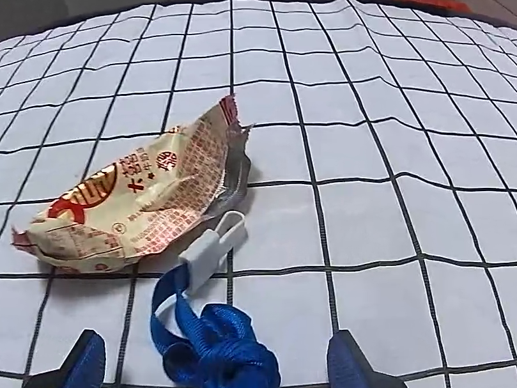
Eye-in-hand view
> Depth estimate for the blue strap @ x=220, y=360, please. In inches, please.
4.2 inches
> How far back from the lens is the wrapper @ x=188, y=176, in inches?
6.3 inches
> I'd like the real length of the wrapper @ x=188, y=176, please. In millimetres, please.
94 millimetres
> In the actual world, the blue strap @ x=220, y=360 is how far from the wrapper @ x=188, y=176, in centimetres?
8.2 centimetres
